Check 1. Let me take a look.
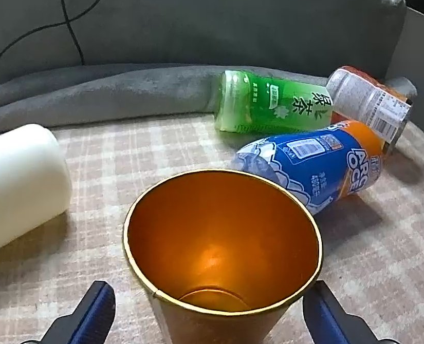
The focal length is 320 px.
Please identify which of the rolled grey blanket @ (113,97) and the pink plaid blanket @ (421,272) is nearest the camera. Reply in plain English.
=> For the rolled grey blanket @ (113,97) versus the pink plaid blanket @ (421,272), closer to the camera is the pink plaid blanket.
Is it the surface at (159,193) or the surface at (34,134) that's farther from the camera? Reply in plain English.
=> Checking the surface at (159,193) against the surface at (34,134), the farther from the camera turns out to be the surface at (34,134).
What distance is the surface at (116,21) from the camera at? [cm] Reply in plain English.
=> The depth of the surface at (116,21) is 32.3 centimetres.
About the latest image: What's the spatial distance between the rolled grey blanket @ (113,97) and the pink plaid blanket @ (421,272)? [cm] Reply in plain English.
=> Measured point to point, the rolled grey blanket @ (113,97) and the pink plaid blanket @ (421,272) are 33.7 centimetres apart.
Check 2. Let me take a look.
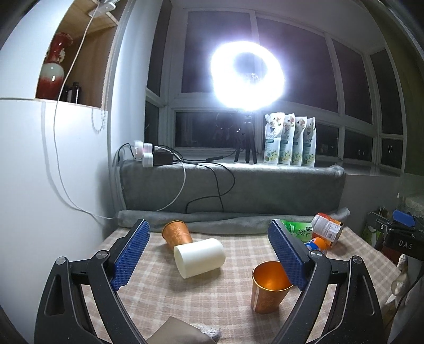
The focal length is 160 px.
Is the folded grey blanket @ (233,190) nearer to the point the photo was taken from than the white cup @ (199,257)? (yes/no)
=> no
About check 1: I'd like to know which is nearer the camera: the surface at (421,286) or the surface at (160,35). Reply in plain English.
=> Between the surface at (421,286) and the surface at (160,35), the lens is nearest to the surface at (421,286).
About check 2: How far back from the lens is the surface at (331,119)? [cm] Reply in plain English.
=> The distance between the lens and the surface at (331,119) is 113.1 centimetres.
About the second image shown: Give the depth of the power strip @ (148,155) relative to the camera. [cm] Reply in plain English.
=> Relative to the camera, the power strip @ (148,155) sits at a depth of 47.2 centimetres.
